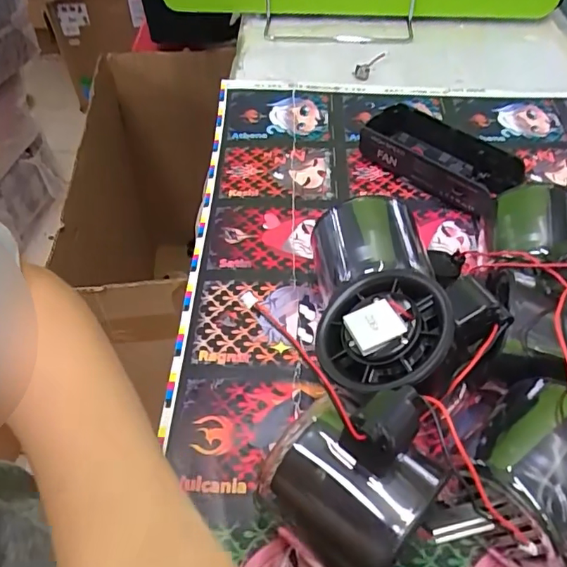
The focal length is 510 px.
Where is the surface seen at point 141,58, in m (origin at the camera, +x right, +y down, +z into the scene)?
(-0.280, -0.443, 0.996)

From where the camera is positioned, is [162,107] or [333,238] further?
[162,107]

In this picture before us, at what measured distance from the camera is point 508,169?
0.338 meters

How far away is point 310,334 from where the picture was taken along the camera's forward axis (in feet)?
0.905

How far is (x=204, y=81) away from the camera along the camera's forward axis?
97.9 cm

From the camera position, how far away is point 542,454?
195 millimetres

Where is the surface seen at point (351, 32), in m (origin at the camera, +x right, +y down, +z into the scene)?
(0.067, -0.247, 0.497)

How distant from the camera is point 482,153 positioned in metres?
0.341

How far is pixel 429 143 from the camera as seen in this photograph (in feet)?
1.213

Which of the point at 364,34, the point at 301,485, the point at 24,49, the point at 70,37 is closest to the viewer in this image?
the point at 301,485

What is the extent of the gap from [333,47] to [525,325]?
0.368 metres

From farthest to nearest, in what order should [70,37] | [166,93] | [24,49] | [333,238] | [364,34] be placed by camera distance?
[70,37] → [24,49] → [166,93] → [364,34] → [333,238]

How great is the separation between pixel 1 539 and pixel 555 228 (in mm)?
349

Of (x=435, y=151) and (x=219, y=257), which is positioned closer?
(x=219, y=257)

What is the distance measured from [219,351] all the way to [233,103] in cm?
23.3

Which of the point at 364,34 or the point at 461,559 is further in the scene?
the point at 364,34

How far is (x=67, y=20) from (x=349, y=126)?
163.3 centimetres

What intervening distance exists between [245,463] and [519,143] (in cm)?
31.1

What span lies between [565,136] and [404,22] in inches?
8.52

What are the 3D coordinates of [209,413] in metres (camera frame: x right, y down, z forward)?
(-0.036, 0.063, 0.247)

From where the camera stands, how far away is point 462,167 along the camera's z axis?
35.6 centimetres

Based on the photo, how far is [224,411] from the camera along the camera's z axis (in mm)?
247

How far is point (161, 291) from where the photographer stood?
0.603 meters
